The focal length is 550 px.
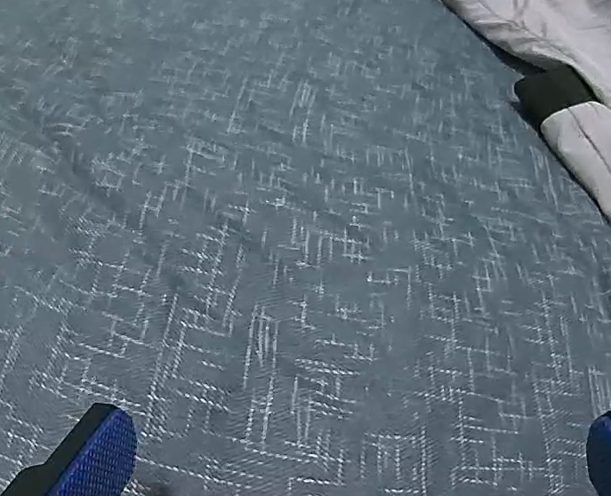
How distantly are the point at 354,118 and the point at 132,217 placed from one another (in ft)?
0.396

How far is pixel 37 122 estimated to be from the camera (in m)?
0.213

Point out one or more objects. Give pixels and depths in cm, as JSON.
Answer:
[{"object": "blue bed cover", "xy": [146, 210], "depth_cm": 19.3}]

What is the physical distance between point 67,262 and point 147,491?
0.081 meters

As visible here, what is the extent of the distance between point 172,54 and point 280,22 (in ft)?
0.262

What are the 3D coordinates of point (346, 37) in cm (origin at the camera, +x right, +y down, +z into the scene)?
(2.3, -12.8, 31.6)

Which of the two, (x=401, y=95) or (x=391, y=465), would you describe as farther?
(x=401, y=95)

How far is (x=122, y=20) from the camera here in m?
0.282

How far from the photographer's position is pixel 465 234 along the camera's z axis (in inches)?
8.54

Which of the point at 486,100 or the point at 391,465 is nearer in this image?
the point at 391,465

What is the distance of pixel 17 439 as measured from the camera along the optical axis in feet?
0.426

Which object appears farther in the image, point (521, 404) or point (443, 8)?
point (443, 8)

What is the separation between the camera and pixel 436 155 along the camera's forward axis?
9.90 inches

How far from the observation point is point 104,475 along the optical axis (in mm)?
95

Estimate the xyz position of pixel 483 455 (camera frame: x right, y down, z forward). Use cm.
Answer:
(5.3, 6.4, 15.2)

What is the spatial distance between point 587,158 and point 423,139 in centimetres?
9.6

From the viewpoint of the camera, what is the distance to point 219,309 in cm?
17.2

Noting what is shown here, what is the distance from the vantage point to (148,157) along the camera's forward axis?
211 millimetres
